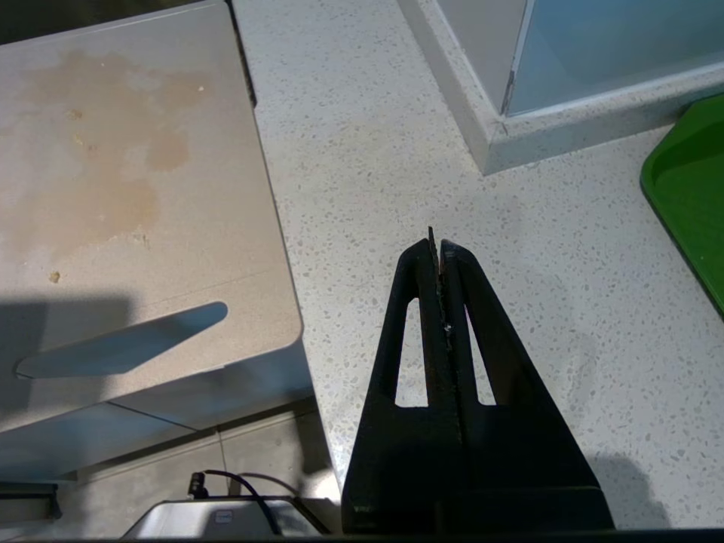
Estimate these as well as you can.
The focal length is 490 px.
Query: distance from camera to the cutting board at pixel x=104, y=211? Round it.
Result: 40 cm
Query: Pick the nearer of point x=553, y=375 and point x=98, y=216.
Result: point x=553, y=375
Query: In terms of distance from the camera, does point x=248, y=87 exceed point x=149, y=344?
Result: yes
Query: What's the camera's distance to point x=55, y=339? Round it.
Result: 36 cm
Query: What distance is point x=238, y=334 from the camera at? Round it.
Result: 35 cm
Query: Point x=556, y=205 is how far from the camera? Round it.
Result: 37 cm
